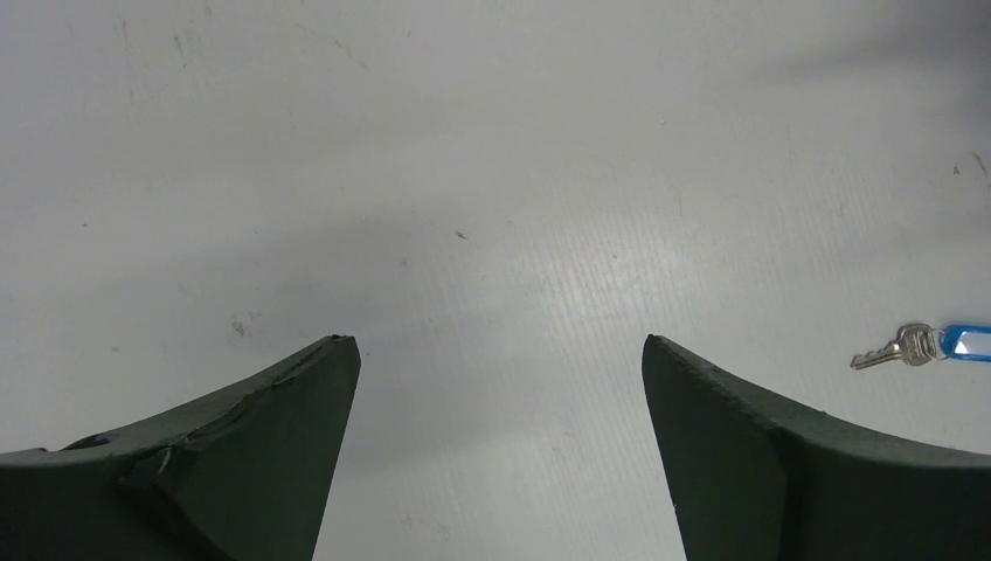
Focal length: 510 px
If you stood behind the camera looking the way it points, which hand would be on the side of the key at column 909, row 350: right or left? Right
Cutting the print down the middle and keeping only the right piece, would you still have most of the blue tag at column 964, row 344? Yes
